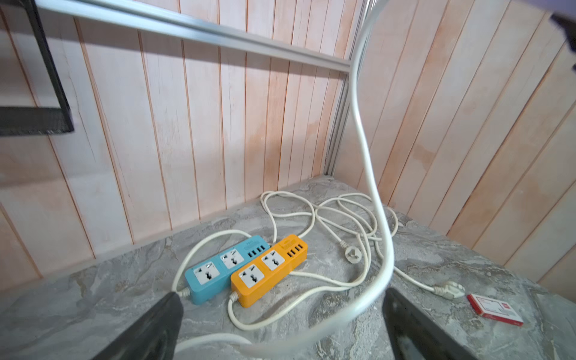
A lid slides in horizontally and hides the blue power strip @ 207,276 only after hiding the white plug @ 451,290. From which side of the image does it enter: left or right? -> right
In a top-bottom mirrored copy of this photo, which side shows the white plug, left or right? -> right
